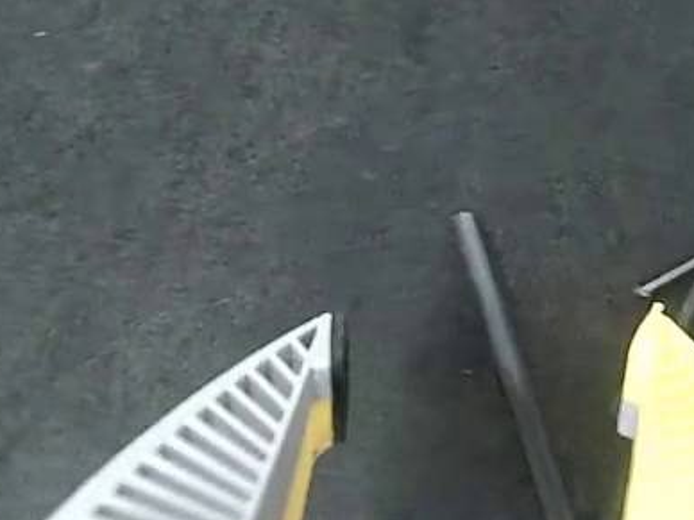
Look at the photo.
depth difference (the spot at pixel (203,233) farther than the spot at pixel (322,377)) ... 5.3 centimeters.
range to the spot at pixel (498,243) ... 16.5 centimeters.
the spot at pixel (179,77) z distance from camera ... 17.1 centimeters.
